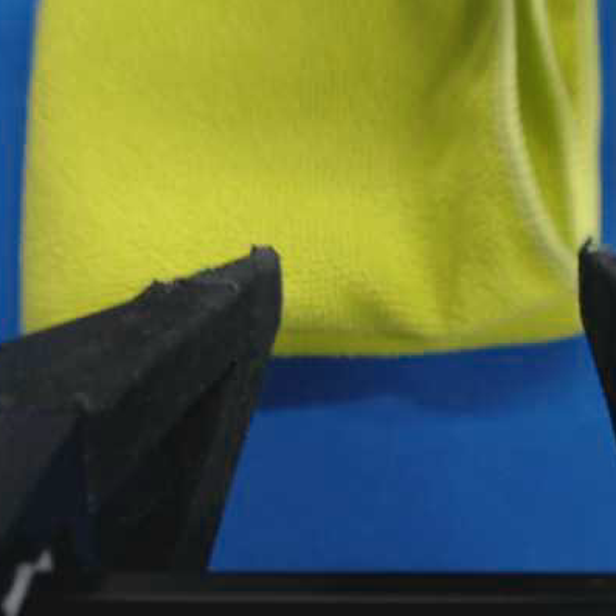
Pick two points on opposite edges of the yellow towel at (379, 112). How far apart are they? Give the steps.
Real size: about 14.3 cm
Endpoints: (30, 112), (598, 112)
Size in the image = 598 - 30 = 568 px
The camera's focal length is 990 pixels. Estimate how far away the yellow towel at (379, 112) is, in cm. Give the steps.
Depth = focal length * real size / size in the image = 990 * 14.3 / 568 = 24.9 cm
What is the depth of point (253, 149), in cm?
24.5
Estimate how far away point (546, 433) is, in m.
0.241
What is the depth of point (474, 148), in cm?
22.9
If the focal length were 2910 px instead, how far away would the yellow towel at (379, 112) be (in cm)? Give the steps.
Depth = focal length * real size / size in the image = 2910 * 14.3 / 568 = 73.3 cm
